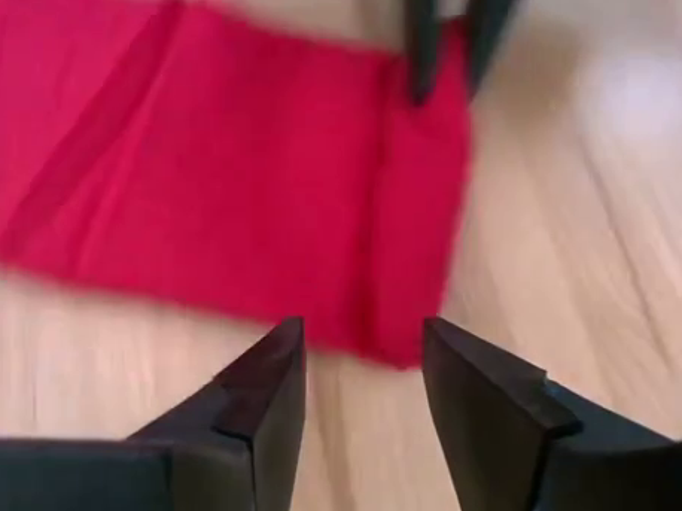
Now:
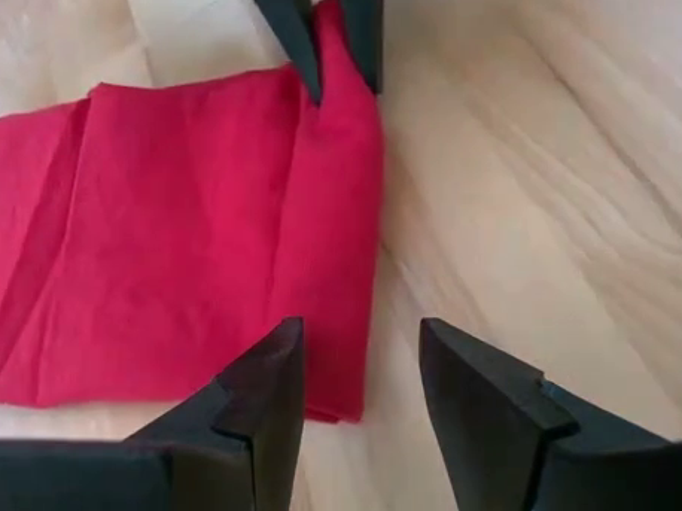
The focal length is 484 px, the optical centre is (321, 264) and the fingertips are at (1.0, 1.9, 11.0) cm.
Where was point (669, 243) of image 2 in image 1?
[630, 299]
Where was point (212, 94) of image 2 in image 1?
[311, 54]
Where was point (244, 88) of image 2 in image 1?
[344, 61]
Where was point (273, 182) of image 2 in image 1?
[362, 152]
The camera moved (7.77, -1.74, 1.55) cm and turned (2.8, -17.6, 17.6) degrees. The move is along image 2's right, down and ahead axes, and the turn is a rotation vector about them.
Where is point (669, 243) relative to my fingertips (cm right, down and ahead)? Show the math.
Match in image 1: (630, 299)
Lens distortion: small
With the camera's turn undone = (630, 299) rotated by (-2.8, 17.6, -17.6) degrees = (897, 185)
Disparity in x = 897 - 669 = 228 px
Pixels from centre = 897 - 321 = 576 px
Depth = (focal length · move right - pixels from centre · move ahead) / disparity = (484 · 7.77 - 576 · 1.55) / 228 = (3760.68 - 892.8) / 228 = 2867.88 / 228 = 12.6 cm
Right of the camera ≈ 9.2 cm
Down from the camera ≈ -0.6 cm
From the fingertips = (right, down, depth) - fingertips = (9.2, -0.6, 12.6) - (1.0, 1.9, 11.0) = (8.2, -2.5, 1.6) cm
If I closed now, would that point be between the fingertips? no
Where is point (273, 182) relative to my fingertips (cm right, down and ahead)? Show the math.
Match in image 1: (362, 152)
Lens distortion: small
With the camera's turn undone = (362, 152) rotated by (-2.8, 17.6, -17.6) degrees = (481, 139)
Disparity in x = 481 - 273 = 208 px
Pixels from centre = 481 - 321 = 160 px
Depth = (focal length · move right - pixels from centre · move ahead) / disparity = (484 · 7.77 - 160 · 1.55) / 208 = (3760.68 - 248) / 208 = 3512.68 / 208 = 16.9 cm
Right of the camera = (x - centre x) · depth / focal length = (273 - 321) · 16.9 / 484 = -1.7 cm
Down from the camera = (y - centre y) · depth / focal length = (182 - 264) · 16.9 / 484 = -2.9 cm
From the fingertips = (right, down, depth) - fingertips = (-1.7, -2.9, 16.9) - (1.0, 1.9, 11.0) = (-2.7, -4.8, 5.9) cm
If I closed now, would that point be between the fingertips? no
